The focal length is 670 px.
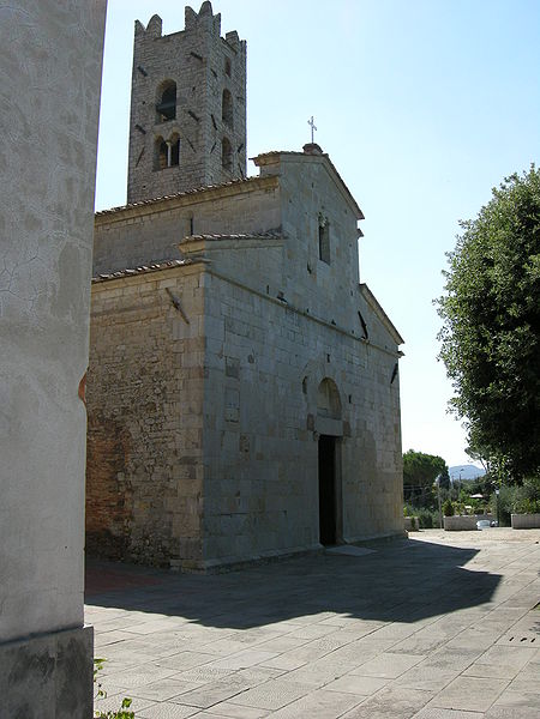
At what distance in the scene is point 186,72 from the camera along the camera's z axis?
2775 cm

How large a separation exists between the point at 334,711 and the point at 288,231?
13377mm

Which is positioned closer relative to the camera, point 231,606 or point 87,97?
point 87,97

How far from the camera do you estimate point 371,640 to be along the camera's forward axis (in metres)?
7.20

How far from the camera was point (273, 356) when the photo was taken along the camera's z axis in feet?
50.6

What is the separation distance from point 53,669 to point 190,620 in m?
4.95

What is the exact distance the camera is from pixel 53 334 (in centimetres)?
388

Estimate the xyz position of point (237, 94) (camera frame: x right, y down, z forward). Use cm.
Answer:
(-148, -1193, 2991)

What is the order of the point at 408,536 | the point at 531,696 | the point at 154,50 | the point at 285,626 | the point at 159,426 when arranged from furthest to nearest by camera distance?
1. the point at 154,50
2. the point at 408,536
3. the point at 159,426
4. the point at 285,626
5. the point at 531,696

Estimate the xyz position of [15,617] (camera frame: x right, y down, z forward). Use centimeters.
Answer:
(-133, 135, 348)

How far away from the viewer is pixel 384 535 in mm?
20062

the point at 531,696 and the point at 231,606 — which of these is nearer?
the point at 531,696

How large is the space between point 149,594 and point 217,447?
3.64 meters

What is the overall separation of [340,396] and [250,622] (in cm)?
1103

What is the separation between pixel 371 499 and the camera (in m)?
19.9

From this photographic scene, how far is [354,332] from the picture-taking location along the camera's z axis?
66.1 ft

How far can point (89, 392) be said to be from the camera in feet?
47.6

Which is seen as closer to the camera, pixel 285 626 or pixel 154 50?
pixel 285 626

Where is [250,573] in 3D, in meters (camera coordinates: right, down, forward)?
(-0.38, 4.09, 12.72)

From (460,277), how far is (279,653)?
5712 mm

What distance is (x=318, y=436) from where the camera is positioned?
17156 mm

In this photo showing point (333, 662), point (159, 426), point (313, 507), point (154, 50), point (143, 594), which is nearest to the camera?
point (333, 662)

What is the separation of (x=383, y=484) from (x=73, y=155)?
1799 centimetres
